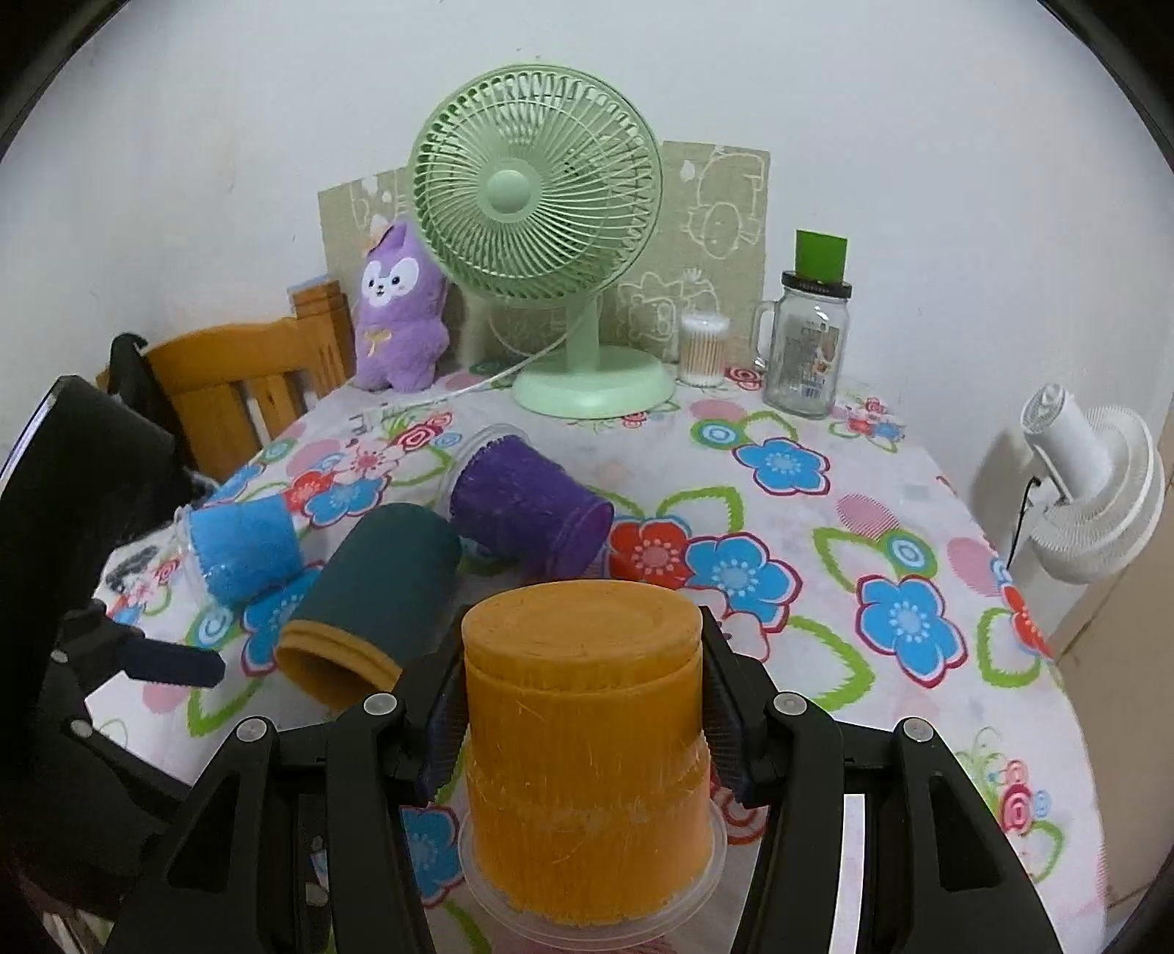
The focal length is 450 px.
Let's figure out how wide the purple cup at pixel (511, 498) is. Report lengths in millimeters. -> 60mm
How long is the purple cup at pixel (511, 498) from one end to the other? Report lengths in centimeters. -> 9.1cm
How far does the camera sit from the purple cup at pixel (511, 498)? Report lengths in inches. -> 9.1in
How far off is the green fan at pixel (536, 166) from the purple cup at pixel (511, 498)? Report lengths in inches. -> 9.4in
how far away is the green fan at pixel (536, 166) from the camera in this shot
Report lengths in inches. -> 10.1in
